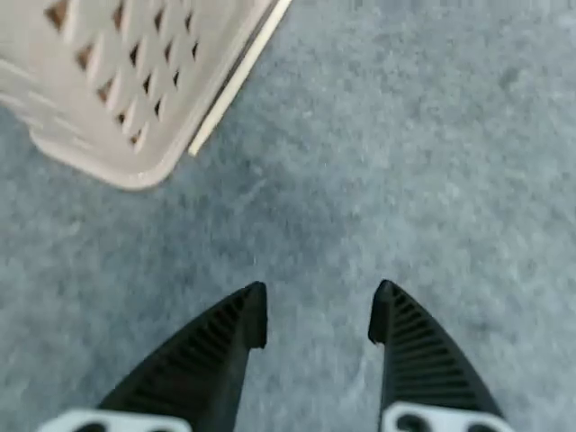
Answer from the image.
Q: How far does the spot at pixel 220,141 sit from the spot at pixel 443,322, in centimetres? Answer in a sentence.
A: Measured point to point, the spot at pixel 443,322 and the spot at pixel 220,141 are 12.8 centimetres apart.
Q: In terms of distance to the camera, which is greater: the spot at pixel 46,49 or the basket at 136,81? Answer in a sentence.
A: When the spot at pixel 46,49 and the basket at 136,81 are compared by camera distance, the farther is the basket at 136,81.
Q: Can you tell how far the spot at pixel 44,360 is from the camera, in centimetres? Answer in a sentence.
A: The spot at pixel 44,360 appears at a camera distance of 15.6 centimetres.
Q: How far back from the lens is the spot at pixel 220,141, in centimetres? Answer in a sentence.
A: In camera coordinates, the spot at pixel 220,141 has a depth of 19.1 centimetres.
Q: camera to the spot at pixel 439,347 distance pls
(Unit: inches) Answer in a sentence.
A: The spot at pixel 439,347 has a depth from the camera of 3.8 inches.
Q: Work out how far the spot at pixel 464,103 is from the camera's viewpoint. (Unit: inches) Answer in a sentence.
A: The range from the camera to the spot at pixel 464,103 is 8.2 inches.
